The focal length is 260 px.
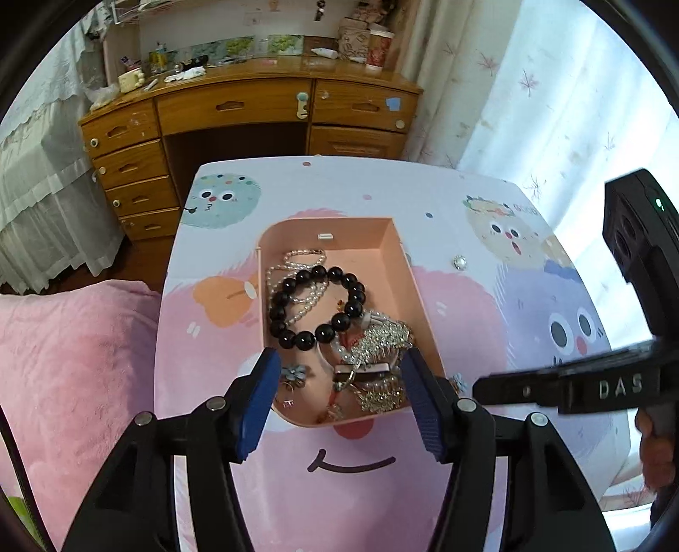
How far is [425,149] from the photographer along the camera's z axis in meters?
0.718

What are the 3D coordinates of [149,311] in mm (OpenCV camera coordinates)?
(-379, 47, 424)

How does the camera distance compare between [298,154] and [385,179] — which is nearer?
[385,179]

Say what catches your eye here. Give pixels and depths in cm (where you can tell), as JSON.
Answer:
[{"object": "black bead bracelet", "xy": [316, 308]}, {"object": "white curtain", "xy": [552, 106]}, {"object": "pink tray", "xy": [393, 238], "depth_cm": 25.1}, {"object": "round pearl brooch", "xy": [461, 262], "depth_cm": 29.8}, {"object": "table", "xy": [425, 187], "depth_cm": 38.5}, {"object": "pink bed", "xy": [72, 361]}]

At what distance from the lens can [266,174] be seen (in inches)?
13.64

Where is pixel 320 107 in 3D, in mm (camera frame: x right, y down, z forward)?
(-54, -549, 658)

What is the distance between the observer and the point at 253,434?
0.243ft

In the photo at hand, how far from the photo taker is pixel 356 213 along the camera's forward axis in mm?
322

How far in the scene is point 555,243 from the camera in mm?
388

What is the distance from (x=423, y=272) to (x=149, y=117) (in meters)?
0.895

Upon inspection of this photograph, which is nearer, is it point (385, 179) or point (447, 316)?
point (447, 316)

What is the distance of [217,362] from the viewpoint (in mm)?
202

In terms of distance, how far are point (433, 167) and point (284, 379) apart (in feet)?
1.439

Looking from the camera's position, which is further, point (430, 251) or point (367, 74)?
point (367, 74)

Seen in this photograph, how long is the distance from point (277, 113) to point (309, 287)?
26.84 inches

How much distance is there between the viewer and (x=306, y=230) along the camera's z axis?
0.817ft

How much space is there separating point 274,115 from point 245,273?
25.86 inches

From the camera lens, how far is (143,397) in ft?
1.064
